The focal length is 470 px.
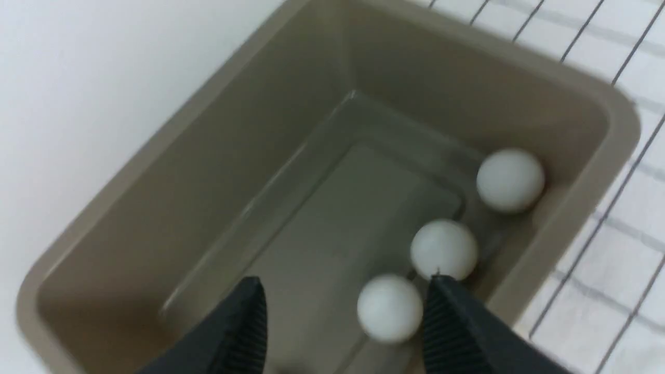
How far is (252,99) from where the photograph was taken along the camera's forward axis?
0.30 metres

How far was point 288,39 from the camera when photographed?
298mm

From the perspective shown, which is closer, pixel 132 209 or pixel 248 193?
pixel 132 209

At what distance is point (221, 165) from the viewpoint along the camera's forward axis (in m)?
0.30

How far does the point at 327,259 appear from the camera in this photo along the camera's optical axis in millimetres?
321

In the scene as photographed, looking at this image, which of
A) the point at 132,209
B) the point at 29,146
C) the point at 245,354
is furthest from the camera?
the point at 29,146

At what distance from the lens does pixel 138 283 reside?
0.30m

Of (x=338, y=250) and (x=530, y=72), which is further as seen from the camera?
(x=338, y=250)

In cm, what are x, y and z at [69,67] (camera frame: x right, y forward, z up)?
(-16.6, 29.5, 7.9)

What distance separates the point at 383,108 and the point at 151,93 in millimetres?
172

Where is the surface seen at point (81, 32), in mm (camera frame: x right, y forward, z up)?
(-157, 292, 99)

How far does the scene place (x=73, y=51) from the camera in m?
0.29

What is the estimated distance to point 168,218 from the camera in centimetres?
29.0

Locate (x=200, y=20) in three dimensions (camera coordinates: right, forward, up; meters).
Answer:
(-0.099, 0.350, 0.128)

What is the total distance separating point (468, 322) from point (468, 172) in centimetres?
24.7

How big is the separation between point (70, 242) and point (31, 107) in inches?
3.66

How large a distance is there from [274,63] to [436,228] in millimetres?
148

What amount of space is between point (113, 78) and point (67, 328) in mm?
163

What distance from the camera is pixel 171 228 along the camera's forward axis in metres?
0.29

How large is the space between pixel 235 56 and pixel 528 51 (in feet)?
0.56

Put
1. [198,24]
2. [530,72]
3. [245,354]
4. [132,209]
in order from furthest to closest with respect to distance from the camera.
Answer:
[198,24] > [132,209] > [530,72] > [245,354]

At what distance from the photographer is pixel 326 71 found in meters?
0.33

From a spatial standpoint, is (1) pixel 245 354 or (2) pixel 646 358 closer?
(1) pixel 245 354
